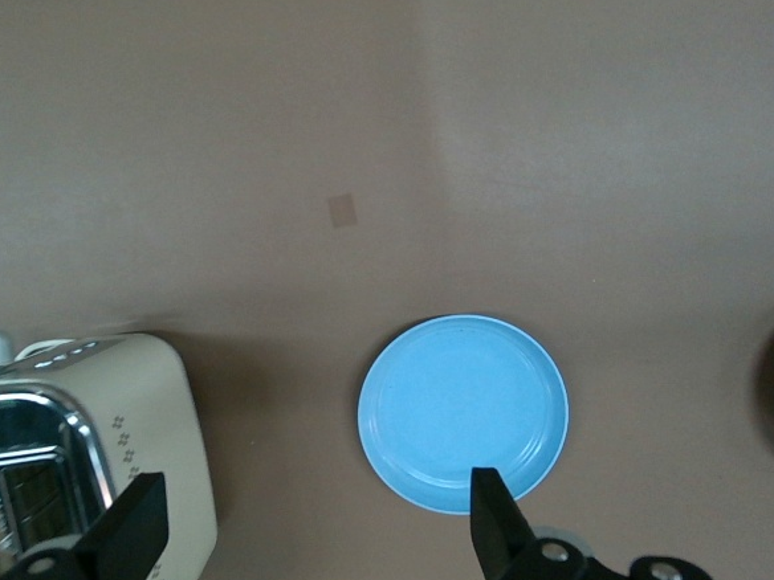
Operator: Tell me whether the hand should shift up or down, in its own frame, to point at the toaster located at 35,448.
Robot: down
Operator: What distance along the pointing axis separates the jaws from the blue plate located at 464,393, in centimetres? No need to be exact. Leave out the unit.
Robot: 33
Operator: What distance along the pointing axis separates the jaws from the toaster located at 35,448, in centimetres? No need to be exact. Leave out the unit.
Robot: 16
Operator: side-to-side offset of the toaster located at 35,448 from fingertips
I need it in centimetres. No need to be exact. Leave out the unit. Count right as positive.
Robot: -20
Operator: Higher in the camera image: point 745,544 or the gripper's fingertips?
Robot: the gripper's fingertips
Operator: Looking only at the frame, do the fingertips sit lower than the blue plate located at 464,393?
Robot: yes
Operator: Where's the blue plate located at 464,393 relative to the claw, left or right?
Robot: right
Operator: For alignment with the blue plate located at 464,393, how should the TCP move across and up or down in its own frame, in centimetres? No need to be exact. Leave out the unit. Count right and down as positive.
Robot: (12, 7)
